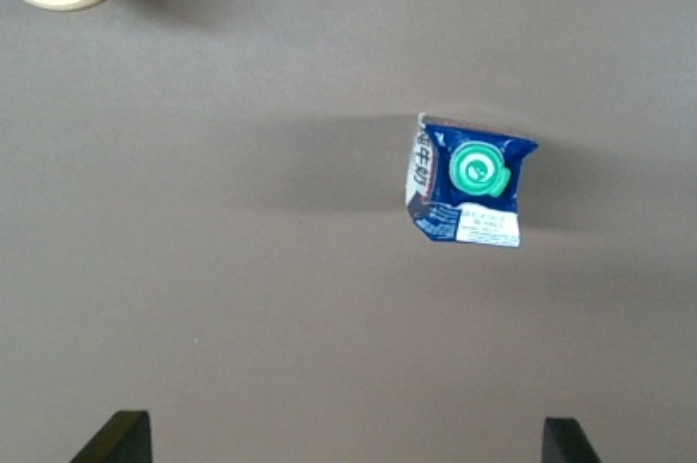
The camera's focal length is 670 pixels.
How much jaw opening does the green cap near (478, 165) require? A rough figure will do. 38 millimetres.
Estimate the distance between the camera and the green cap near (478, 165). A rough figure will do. 453 millimetres.
